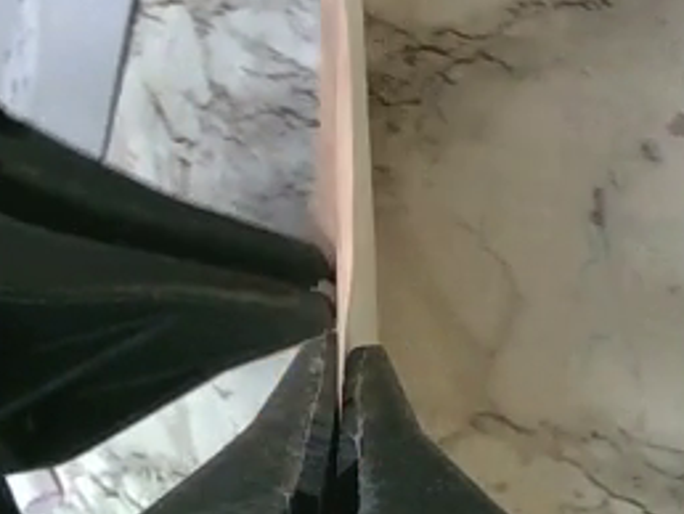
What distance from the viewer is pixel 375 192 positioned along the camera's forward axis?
0.235m

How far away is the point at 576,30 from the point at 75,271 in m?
0.107

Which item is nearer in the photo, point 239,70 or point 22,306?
point 22,306

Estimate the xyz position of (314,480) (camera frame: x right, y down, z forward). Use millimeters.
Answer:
(-2, 20, 96)

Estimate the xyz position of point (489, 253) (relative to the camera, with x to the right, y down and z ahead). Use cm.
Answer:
(2.9, -0.1, 20.6)

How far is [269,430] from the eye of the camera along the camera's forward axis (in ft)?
0.358

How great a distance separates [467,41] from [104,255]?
0.085m

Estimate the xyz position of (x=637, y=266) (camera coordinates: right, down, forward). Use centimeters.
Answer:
(5.0, 0.2, 17.5)

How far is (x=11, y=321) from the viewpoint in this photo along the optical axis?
0.692ft

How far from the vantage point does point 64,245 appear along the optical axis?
0.210 meters

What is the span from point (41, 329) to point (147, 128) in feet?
0.437

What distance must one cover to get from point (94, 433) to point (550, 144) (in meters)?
0.127

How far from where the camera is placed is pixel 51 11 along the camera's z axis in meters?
0.384

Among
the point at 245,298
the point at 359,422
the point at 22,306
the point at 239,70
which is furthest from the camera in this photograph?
the point at 239,70

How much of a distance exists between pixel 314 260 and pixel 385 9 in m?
0.064

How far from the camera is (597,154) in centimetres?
17.7

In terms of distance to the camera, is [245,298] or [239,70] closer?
[245,298]

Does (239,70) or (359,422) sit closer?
(359,422)

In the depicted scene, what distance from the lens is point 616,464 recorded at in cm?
18.8

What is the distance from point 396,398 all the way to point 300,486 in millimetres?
28

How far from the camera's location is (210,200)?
308 mm

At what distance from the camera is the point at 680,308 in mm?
169

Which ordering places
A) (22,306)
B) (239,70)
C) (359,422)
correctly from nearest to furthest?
1. (359,422)
2. (22,306)
3. (239,70)
